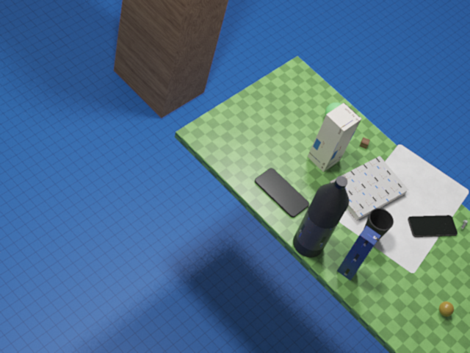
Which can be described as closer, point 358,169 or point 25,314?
point 358,169

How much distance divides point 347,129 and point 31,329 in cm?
136.3

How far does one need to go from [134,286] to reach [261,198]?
928 millimetres

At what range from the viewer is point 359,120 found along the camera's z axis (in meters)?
2.36

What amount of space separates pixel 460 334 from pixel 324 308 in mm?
1002

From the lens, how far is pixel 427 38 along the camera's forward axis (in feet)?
13.76

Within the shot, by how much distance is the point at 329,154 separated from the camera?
95.35 inches

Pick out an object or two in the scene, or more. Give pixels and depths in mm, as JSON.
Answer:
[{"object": "box", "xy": [333, 137], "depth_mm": 2368}, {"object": "book", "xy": [371, 187], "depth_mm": 2458}]

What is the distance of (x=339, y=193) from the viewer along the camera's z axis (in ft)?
6.88

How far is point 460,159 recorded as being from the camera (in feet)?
12.45

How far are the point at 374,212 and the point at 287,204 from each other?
24.1 cm

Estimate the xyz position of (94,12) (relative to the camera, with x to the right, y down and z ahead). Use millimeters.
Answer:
(-637, -740, 3850)

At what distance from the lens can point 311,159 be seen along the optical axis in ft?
8.20

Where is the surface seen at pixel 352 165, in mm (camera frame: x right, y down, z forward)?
(349, -32, 2520)

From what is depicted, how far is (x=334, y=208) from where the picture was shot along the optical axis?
2117 mm

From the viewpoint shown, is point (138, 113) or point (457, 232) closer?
point (457, 232)

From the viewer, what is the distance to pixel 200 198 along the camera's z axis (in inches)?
133.90

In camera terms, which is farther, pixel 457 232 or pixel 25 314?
pixel 25 314
